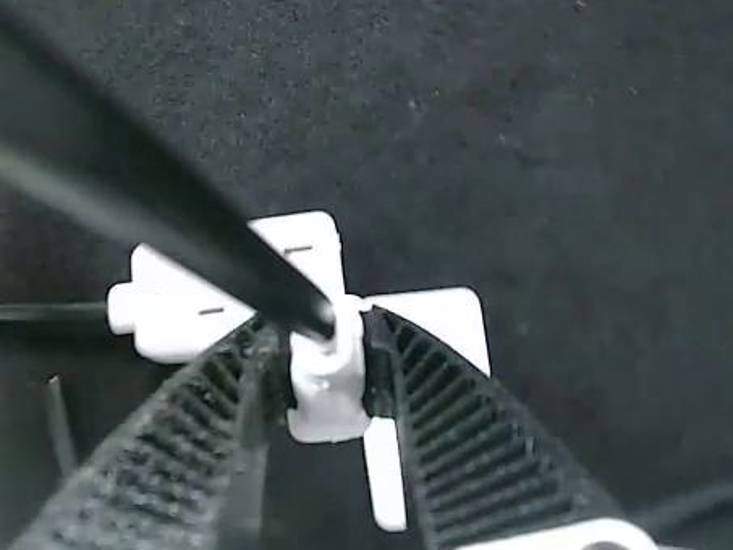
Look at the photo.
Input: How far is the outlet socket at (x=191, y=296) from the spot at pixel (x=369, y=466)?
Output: About 5.6 cm
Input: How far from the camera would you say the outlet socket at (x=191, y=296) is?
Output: About 17.1 cm
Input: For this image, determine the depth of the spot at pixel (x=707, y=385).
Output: About 17.5 cm
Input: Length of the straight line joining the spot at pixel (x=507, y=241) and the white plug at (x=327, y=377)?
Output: About 7.8 cm
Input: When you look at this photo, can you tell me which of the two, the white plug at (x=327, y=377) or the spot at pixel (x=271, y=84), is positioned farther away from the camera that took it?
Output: The spot at pixel (x=271, y=84)
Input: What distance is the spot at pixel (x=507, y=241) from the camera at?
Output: About 18.4 cm
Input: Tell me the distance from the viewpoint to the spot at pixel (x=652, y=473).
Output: About 17.1 cm
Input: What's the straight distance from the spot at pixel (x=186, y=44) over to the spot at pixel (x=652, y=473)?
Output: About 16.1 cm
